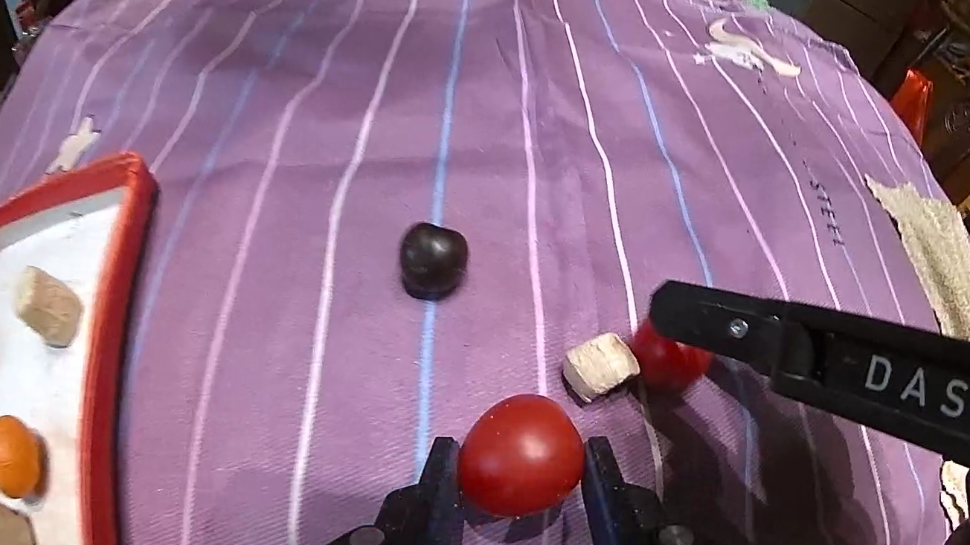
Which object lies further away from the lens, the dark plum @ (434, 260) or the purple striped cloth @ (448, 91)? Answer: The purple striped cloth.
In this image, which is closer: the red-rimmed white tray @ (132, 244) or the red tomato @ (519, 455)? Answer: The red tomato.
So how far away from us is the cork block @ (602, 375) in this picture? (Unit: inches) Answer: 6.1 inches.
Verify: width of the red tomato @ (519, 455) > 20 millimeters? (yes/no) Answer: Yes.
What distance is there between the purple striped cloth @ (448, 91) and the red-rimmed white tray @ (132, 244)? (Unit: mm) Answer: 189 millimeters.
